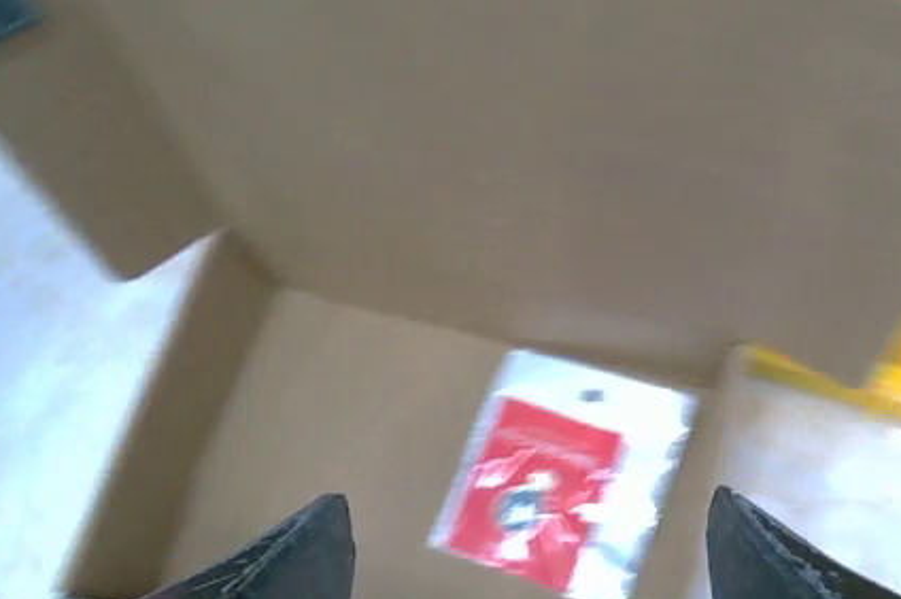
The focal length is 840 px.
(1) lateral offset of the box at (587, 122) from the gripper fingers in centimetres?
Solution: right by 1.5 cm
(2) What is the depth gap between the gripper fingertips and the box at (587, 122), along the approach direction only?
Options: 15.0 cm | 2.0 cm | 3.9 cm | 7.6 cm
Solution: 15.0 cm
